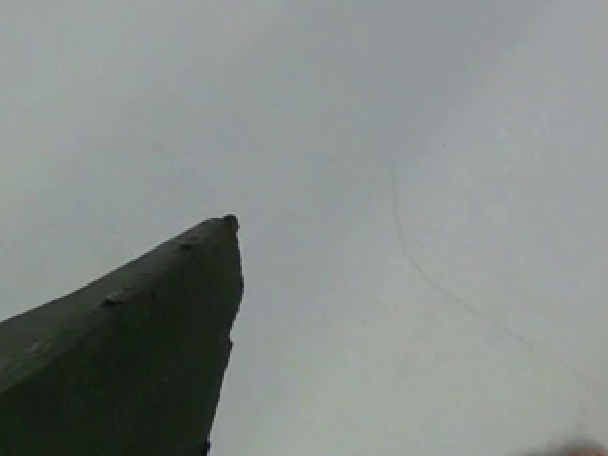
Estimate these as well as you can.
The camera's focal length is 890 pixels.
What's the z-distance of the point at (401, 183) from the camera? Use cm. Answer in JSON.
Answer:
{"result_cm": 34.9}
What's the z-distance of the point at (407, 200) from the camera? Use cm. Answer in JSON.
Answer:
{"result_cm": 34.9}
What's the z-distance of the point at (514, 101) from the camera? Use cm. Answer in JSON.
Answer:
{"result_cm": 36.4}
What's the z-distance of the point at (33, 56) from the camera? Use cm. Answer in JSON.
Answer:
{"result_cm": 32.1}
